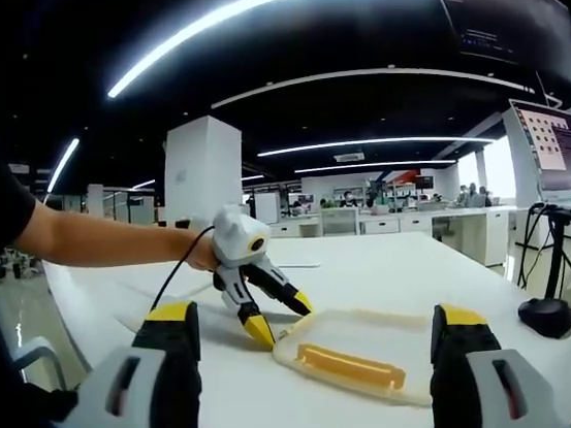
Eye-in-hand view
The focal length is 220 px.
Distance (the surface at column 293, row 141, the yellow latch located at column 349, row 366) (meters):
5.07
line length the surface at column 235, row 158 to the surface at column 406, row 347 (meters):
4.07
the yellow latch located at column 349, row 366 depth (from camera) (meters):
0.15
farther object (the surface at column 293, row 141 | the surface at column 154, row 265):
surface at column 293, row 141
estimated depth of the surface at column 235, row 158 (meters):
3.93
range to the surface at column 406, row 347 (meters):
0.19
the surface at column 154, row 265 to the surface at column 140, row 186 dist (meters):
6.15
